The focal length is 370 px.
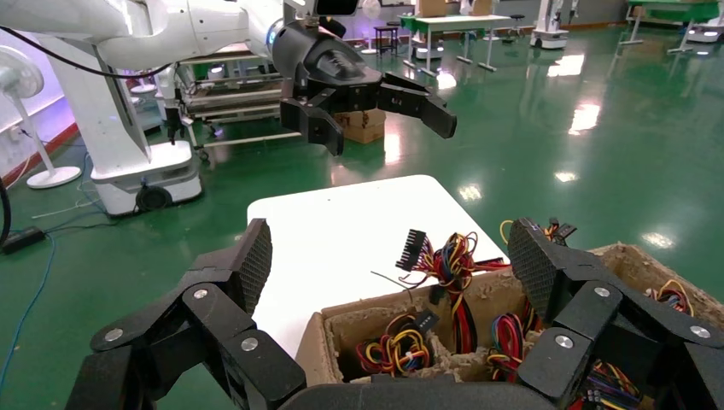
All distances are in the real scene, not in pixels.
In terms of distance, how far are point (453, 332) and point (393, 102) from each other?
0.912 ft

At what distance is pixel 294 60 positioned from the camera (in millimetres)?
408

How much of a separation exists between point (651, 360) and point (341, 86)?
32.6 centimetres

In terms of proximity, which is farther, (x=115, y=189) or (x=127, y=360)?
(x=115, y=189)

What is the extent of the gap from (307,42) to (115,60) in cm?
36.6

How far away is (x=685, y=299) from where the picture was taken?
0.385 meters

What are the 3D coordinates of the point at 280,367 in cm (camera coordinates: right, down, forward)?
(-1.7, 3.2, 7.5)

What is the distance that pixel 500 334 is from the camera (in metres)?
0.371

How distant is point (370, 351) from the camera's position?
1.349 feet

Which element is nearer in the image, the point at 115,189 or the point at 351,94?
the point at 351,94

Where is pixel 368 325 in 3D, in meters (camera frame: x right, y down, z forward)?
(0.005, 0.132, 0.426)

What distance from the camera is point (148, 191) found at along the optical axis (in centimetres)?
205.8

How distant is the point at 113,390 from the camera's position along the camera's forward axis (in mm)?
71

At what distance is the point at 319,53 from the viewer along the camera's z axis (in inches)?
15.33

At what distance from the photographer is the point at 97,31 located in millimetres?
520

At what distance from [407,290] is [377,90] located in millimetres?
225

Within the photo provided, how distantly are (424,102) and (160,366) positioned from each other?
1.015 feet

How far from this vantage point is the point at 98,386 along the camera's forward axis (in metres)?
0.072

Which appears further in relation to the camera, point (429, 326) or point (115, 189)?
point (115, 189)

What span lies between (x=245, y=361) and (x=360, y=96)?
32.7 cm

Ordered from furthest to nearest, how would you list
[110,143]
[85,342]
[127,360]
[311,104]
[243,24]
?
[110,143]
[85,342]
[243,24]
[311,104]
[127,360]

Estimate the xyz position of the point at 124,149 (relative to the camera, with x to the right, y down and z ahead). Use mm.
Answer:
(-1246, -312, 1918)

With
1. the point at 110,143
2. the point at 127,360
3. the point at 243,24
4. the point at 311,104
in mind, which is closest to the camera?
the point at 127,360
